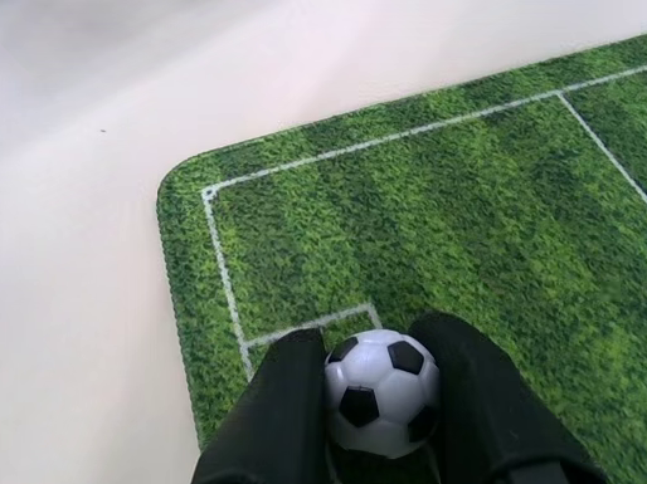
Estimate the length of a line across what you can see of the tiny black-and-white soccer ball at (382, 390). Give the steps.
Actual span ≈ 2.1 cm
Opposite edges: (382, 330), (382, 455)
Span in the image = 455 - 330 = 125 px
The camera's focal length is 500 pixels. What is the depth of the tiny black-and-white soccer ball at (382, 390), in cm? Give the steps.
Depth = focal length · actual span / span in the image = 500 · 2.1 / 125 = 8.4 cm
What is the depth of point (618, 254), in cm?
11.5
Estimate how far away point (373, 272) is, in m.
0.11
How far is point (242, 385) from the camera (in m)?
0.10
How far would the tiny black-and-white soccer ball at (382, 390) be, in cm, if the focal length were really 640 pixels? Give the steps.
Depth = focal length · actual span / span in the image = 640 · 2.1 / 125 = 10.8 cm
